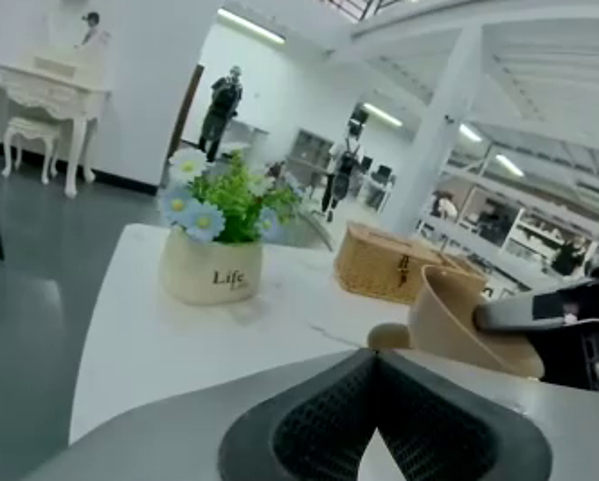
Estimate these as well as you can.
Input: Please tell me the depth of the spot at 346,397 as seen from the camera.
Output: ~8.7 cm
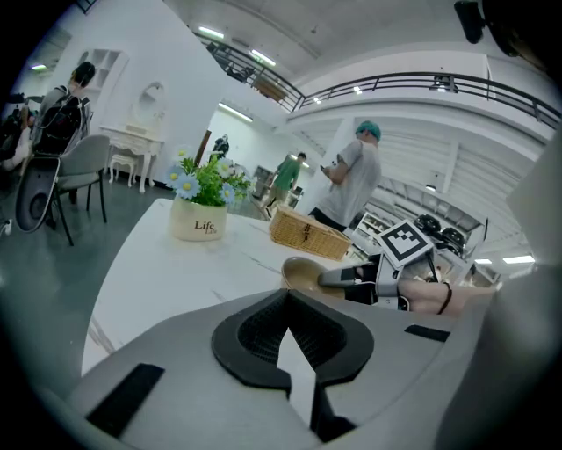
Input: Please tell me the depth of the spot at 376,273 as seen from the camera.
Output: ~17.0 cm
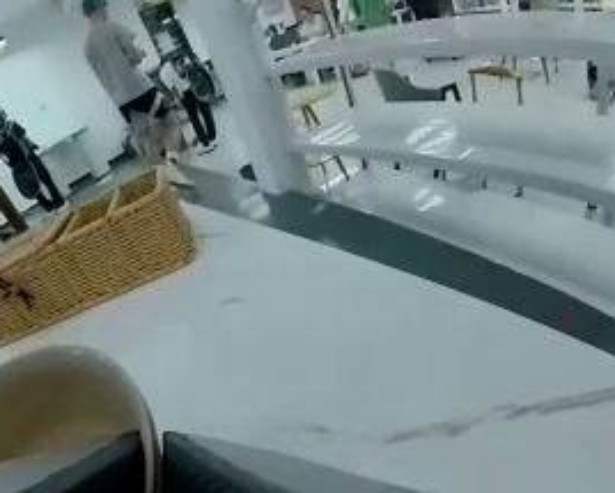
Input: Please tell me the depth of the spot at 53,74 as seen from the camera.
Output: ~341.4 cm
